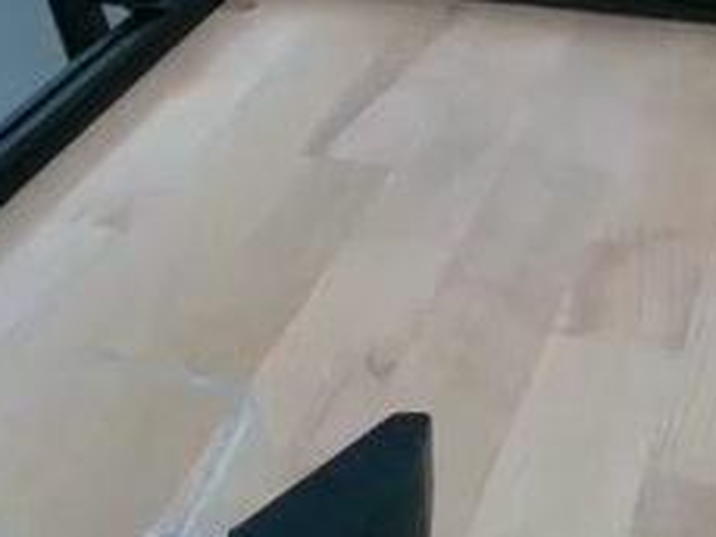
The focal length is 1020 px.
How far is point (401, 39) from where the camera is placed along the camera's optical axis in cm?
52.2

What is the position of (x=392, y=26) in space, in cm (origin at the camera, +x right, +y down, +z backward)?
(2.0, -12.7, -53.2)

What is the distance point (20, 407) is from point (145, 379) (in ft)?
0.141

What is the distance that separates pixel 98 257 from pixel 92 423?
0.295 ft

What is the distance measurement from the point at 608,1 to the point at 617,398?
0.853ft

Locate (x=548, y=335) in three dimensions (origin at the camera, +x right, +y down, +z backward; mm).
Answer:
(68, 24, -351)

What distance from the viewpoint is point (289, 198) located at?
435 mm

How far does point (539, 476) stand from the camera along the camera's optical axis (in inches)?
12.15

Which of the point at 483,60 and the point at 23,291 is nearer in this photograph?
the point at 23,291

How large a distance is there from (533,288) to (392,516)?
0.293 metres

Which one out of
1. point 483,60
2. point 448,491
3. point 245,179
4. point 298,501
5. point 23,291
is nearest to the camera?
point 298,501

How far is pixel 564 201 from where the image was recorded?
405 mm

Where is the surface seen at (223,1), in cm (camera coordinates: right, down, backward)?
(-7.2, -14.9, -57.8)

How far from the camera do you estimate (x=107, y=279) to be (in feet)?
1.358

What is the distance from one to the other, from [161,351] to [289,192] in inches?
3.80

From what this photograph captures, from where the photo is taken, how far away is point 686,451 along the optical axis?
0.999 ft

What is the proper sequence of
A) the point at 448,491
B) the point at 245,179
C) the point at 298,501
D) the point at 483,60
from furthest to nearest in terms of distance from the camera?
the point at 483,60 > the point at 245,179 > the point at 448,491 > the point at 298,501

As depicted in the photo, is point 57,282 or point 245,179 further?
point 245,179

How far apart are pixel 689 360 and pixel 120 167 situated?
0.269 m

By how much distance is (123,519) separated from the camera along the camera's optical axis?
324mm

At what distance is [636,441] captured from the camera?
31.1 centimetres

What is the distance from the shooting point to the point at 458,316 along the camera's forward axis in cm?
36.5

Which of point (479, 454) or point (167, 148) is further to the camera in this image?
point (167, 148)
